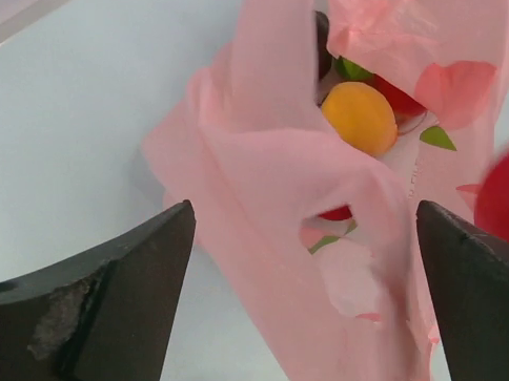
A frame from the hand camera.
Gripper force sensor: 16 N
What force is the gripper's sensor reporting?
The gripper's force sensor is reporting 16 N.

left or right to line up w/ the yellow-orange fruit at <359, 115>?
right

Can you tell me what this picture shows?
A dark two-fingered gripper is over a crumpled pink sheet or bag with a rounded yellow-orange item and some red and green things in and around it, on a pale surface.

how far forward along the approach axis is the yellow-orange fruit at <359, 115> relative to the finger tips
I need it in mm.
193 mm

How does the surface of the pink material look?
It looks thin, wrinkled and slightly see-through.

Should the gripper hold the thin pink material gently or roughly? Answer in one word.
Gently

